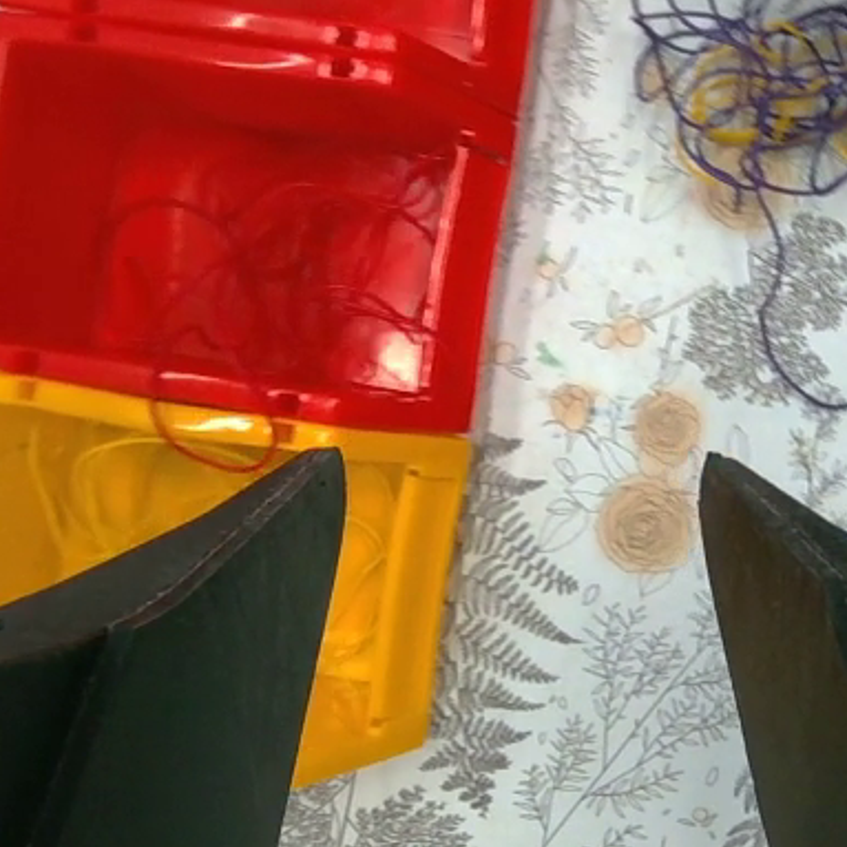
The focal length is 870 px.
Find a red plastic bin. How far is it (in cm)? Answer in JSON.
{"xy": [215, 224], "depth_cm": 35.9}
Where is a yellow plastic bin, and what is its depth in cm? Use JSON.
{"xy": [43, 474], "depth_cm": 33.7}
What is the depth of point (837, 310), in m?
0.354
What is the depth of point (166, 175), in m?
0.360
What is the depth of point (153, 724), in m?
0.075
